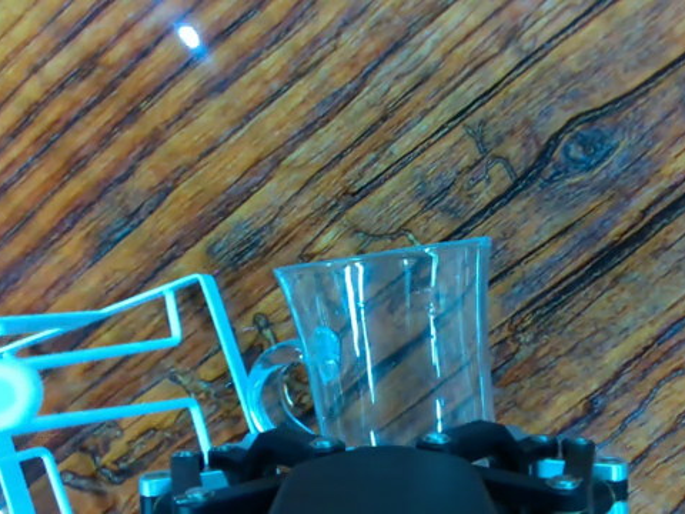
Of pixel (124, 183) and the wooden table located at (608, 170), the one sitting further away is pixel (124, 183).
